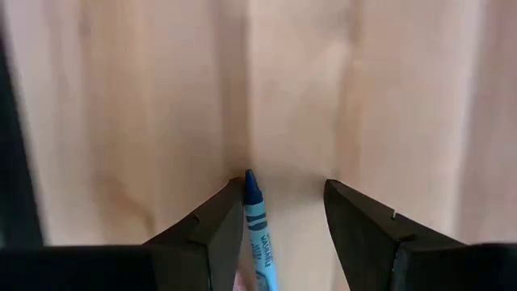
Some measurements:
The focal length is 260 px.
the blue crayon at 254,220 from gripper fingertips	0.7 inches
